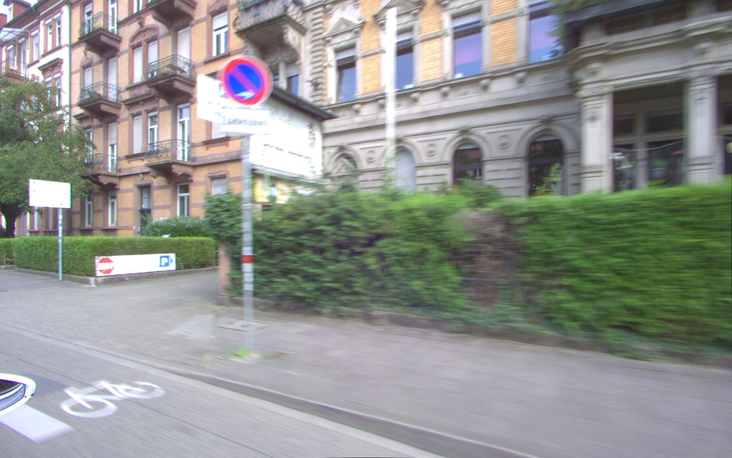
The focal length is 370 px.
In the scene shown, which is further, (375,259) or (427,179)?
(427,179)

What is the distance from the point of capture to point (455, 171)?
39.0 feet

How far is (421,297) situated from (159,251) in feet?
34.3

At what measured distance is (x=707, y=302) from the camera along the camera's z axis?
404cm

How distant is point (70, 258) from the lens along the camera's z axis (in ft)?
38.2

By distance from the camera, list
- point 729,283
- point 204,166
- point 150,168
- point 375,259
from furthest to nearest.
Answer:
point 150,168, point 204,166, point 375,259, point 729,283

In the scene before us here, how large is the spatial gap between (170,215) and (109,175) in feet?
15.9

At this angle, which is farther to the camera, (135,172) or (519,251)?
(135,172)

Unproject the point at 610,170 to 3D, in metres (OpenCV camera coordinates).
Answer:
(5.18, -1.33, 7.95)

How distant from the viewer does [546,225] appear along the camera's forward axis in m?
4.87

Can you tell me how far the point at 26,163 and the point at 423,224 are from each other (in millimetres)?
20867

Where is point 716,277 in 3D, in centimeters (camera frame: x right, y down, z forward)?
(376, 43, 403)

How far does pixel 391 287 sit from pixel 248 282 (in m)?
3.09

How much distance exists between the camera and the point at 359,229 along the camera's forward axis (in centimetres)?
605

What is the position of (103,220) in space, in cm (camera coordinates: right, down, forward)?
(-1513, -89, 2150)

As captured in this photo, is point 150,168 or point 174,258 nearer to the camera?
point 174,258

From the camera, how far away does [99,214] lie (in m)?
21.7

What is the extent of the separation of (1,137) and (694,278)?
83.4ft

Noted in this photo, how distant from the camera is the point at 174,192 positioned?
18.3 m

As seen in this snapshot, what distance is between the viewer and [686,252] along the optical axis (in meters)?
4.13

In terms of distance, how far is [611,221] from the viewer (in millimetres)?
4430

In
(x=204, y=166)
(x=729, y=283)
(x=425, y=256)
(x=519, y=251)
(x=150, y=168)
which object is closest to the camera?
(x=729, y=283)

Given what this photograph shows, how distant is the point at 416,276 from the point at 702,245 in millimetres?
3378
